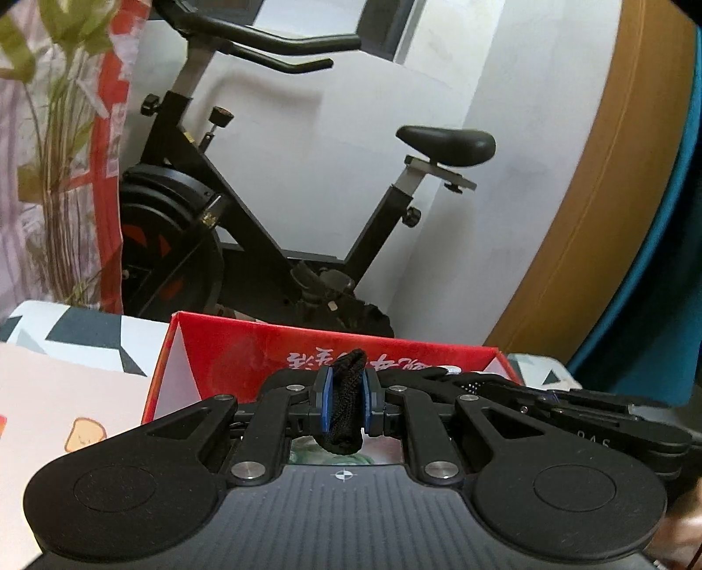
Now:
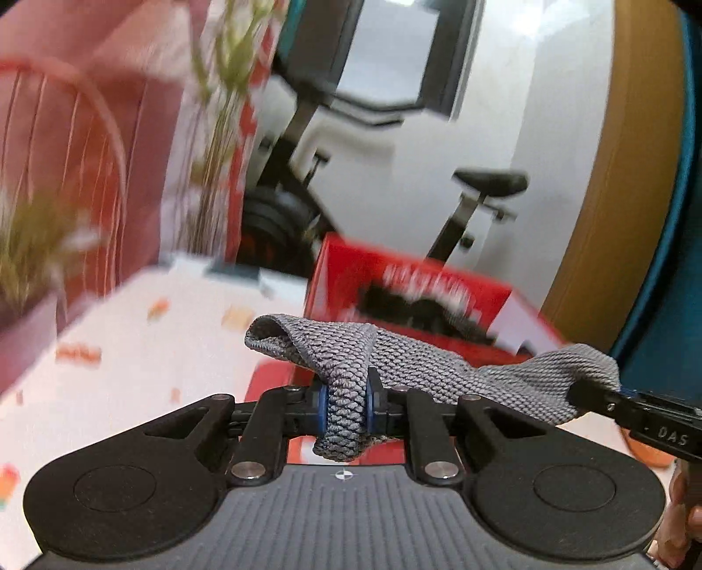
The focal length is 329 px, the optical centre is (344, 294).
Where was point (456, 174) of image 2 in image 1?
[401, 134]
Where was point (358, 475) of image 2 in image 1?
on the gripper
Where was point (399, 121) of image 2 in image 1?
[328, 64]
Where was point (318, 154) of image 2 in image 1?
[218, 111]
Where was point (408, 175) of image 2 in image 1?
[337, 130]
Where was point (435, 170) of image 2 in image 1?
[373, 126]
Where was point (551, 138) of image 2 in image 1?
[523, 95]
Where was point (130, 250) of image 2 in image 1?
out of view
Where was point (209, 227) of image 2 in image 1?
[69, 243]
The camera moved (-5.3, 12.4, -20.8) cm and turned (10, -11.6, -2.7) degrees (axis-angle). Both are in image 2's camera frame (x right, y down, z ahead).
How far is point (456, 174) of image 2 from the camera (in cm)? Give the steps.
Same point in image 1: (401, 134)
Lens distortion: too large to triangulate
Depth by eye ≈ 90.8 cm
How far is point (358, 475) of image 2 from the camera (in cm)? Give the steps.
Same point in image 1: it moves with the camera, so can't triangulate
Depth by eye ≈ 5.7 cm
